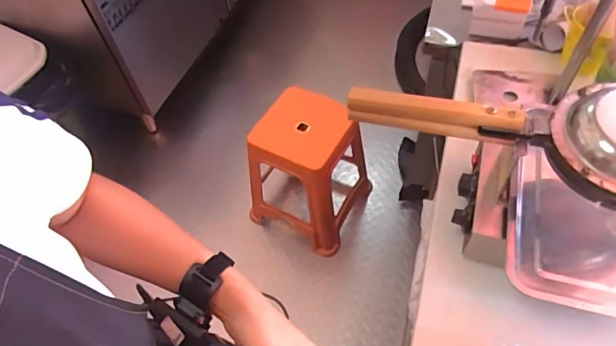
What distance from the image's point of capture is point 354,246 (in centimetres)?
160.9

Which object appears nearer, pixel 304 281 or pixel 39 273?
pixel 39 273

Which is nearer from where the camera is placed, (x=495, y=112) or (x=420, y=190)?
(x=495, y=112)

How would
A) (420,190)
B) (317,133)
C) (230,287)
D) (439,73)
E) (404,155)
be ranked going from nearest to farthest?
(230,287)
(439,73)
(317,133)
(420,190)
(404,155)

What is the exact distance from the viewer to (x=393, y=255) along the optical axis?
5.166ft

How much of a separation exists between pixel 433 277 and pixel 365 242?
919 mm

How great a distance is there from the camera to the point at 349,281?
155.2 cm

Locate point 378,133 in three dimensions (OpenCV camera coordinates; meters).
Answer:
(0.295, -0.164, 1.825)

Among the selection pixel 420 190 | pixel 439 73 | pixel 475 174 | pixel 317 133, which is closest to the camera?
pixel 475 174

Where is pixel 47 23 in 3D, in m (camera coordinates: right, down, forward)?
(-0.933, -0.536, 1.564)

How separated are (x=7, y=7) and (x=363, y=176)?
141.1cm

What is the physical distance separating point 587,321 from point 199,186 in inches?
65.36

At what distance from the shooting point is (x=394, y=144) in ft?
5.978

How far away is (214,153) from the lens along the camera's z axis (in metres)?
2.087

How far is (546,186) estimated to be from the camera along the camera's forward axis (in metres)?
0.776

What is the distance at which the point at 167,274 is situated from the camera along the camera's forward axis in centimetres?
44.6

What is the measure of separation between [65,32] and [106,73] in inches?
7.71

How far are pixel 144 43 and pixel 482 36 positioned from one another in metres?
1.547

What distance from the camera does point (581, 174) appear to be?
532 millimetres

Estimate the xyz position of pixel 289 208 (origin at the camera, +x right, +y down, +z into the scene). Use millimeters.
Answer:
(-76, 142, 1768)

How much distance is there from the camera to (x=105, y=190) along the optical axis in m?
0.455

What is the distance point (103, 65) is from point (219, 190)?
693 millimetres
